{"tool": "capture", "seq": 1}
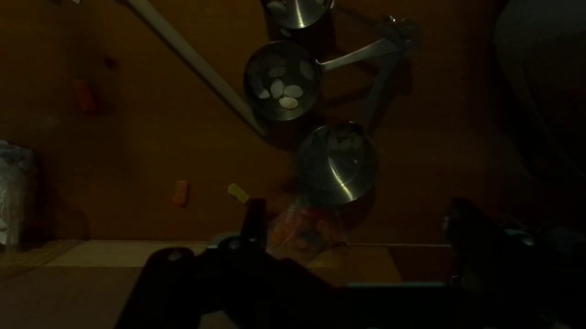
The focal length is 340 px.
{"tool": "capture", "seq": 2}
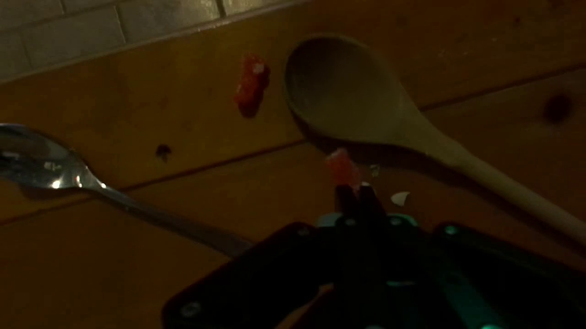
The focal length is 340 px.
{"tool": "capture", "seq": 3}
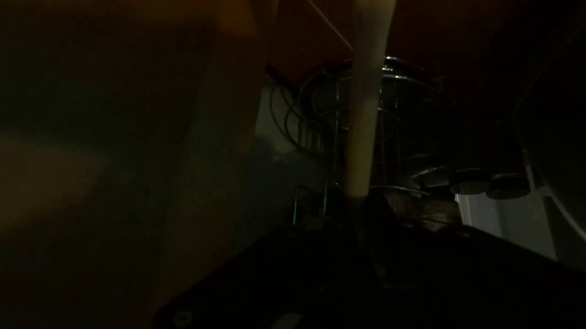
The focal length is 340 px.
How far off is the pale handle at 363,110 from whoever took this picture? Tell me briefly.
Roughly 13.1cm.
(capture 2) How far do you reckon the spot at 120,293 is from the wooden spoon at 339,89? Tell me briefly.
About 19.1cm apart.
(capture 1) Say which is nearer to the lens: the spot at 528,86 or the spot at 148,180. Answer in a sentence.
That would be the spot at 528,86.
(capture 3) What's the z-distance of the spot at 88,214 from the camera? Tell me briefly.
Depth: 12.8cm.
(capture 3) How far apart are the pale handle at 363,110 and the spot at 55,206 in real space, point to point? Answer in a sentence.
My estimate is 11.9cm.
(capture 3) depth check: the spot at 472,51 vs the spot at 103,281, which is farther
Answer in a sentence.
That's the spot at 472,51.
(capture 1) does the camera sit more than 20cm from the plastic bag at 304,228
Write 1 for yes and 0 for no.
1
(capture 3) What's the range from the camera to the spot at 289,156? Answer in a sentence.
It's roughly 39.0cm from the lens.
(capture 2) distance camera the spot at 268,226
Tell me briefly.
Roughly 21.5cm.
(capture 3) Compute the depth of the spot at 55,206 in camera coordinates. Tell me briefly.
12.1cm, roughly.
